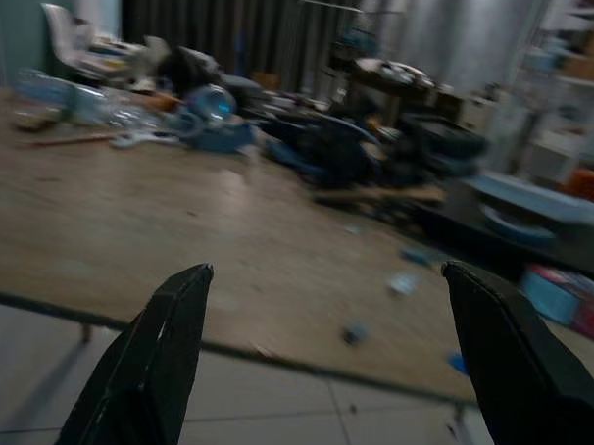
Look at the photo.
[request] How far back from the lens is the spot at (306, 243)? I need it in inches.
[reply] Roughly 15.9in
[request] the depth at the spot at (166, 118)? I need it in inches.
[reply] Roughly 27.9in
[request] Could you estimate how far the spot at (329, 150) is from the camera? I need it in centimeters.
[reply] Roughly 51.9cm
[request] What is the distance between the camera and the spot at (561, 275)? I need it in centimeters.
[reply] Roughly 36.2cm
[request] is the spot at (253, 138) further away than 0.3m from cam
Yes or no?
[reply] Yes
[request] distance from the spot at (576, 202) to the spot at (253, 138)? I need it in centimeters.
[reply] Roughly 45.3cm
